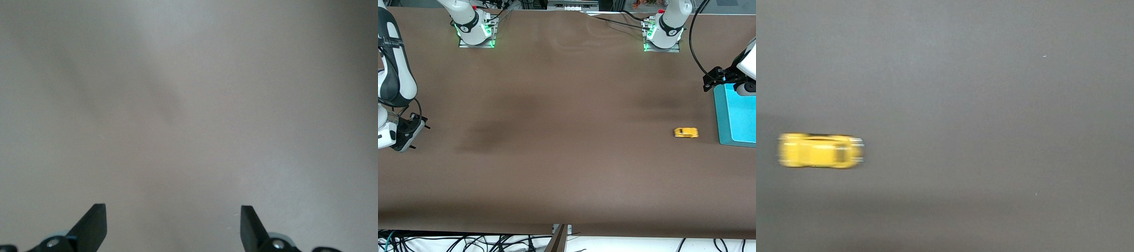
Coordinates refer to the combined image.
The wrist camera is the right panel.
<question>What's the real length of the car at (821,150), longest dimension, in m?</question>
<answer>Roughly 0.117 m.</answer>
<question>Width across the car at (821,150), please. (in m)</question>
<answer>Roughly 0.043 m.</answer>
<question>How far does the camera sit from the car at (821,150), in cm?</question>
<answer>Roughly 54.1 cm.</answer>
